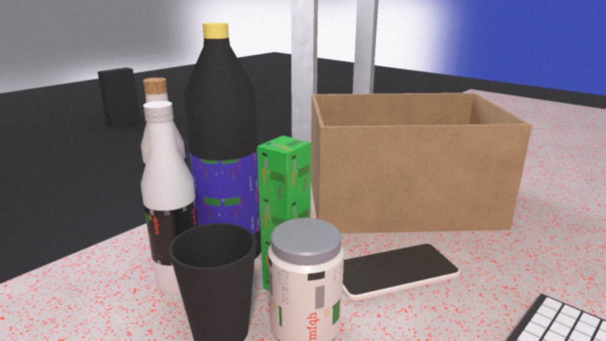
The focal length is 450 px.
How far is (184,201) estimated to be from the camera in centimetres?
52.0

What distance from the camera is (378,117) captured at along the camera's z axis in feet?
2.698

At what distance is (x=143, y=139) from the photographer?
0.638 m

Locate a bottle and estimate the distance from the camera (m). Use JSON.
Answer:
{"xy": [223, 135], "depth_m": 0.535}

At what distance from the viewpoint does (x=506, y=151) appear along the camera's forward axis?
648 millimetres

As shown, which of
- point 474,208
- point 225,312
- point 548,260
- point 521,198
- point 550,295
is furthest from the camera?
point 521,198

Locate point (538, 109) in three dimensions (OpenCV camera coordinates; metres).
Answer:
(0.716, -0.186, 1.367)

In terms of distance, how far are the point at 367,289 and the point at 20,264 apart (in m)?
1.607

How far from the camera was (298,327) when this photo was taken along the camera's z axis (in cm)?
45.6

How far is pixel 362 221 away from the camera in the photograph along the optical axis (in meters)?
0.682

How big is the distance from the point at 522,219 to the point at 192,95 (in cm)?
55.4

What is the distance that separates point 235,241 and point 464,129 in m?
0.359

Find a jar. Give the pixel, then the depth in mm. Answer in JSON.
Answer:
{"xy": [306, 280], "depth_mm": 432}

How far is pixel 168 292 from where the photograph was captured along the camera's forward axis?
1.829 ft

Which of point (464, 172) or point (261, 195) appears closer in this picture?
point (261, 195)

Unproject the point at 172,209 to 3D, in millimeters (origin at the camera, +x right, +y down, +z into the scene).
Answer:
(-150, 45, 514)

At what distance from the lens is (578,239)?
675 millimetres

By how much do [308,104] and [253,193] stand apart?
1.886 meters

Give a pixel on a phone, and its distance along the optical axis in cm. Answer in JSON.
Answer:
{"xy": [395, 271], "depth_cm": 58.5}
